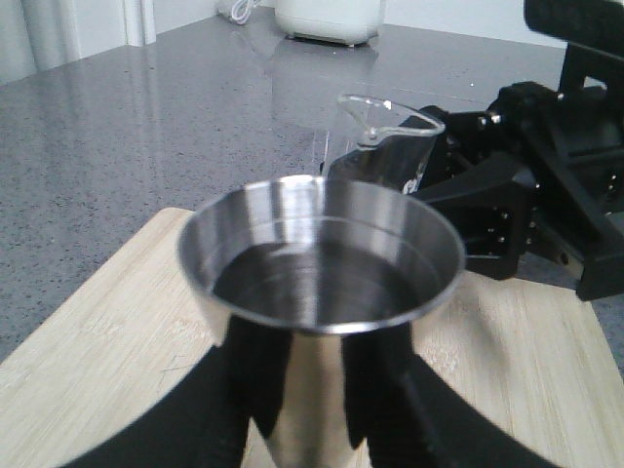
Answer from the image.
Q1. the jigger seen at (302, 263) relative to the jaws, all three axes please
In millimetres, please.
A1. left 2 mm; up 24 mm; back 1 mm

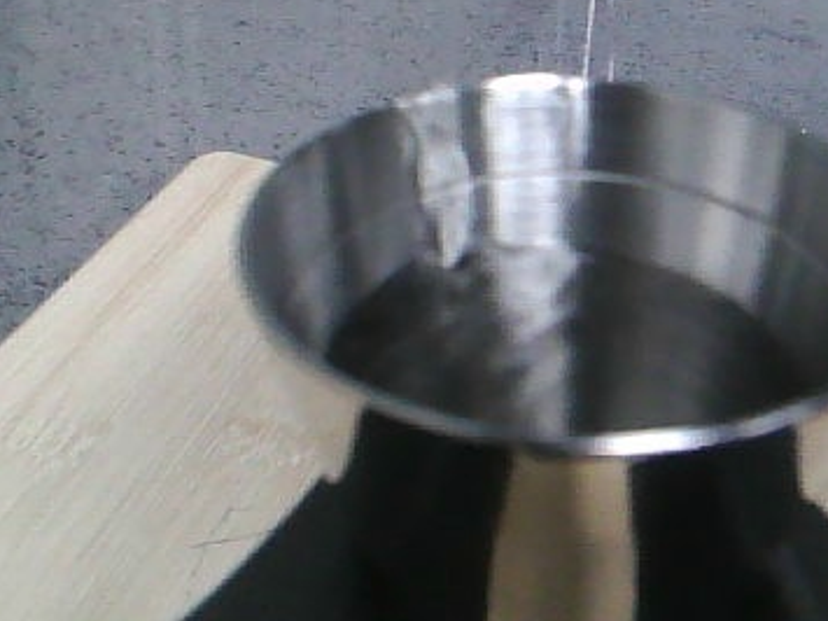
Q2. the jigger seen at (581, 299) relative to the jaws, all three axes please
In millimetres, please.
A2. right 3 mm; up 22 mm; back 2 mm

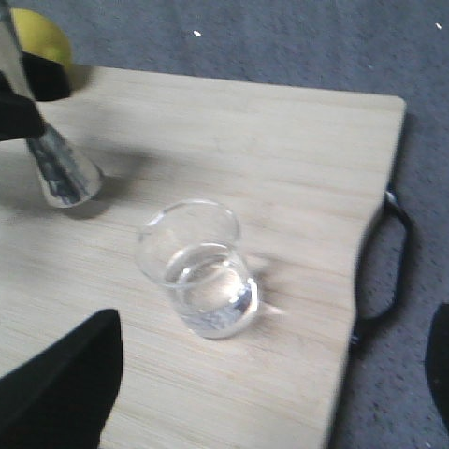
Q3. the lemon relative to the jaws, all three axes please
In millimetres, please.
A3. left 188 mm; up 74 mm; forward 300 mm

